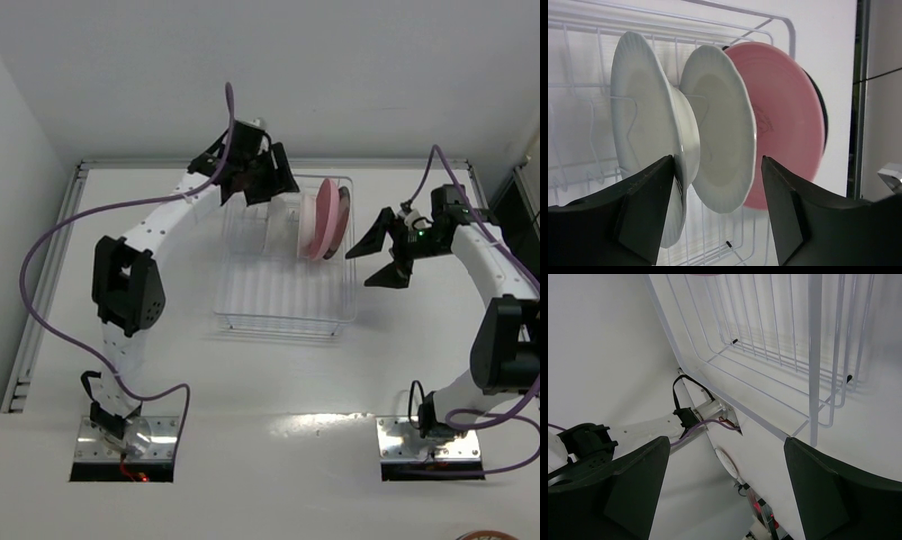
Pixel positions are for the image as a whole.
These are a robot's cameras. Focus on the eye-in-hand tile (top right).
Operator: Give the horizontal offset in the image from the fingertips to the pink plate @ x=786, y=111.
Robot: 7 cm right
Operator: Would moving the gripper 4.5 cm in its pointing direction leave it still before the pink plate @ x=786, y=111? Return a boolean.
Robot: True
